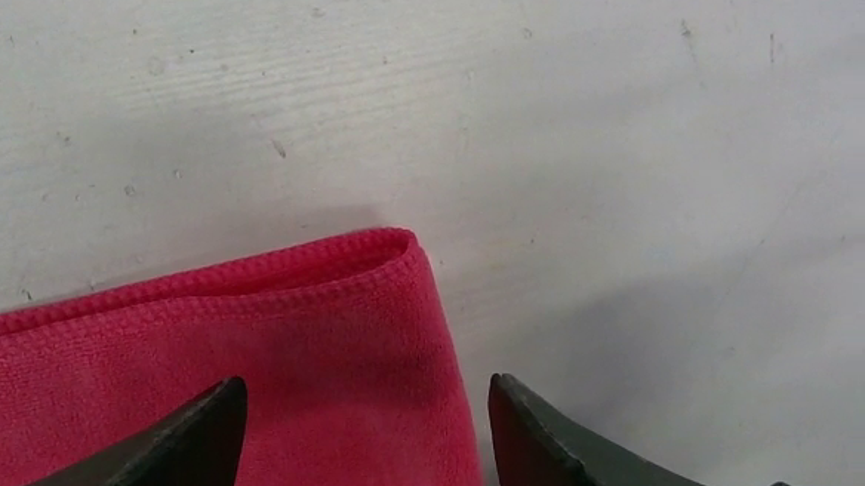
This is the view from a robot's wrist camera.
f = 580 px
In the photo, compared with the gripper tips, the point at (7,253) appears higher.
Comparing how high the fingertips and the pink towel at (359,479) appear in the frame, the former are higher.
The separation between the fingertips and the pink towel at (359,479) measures 5.5 cm.
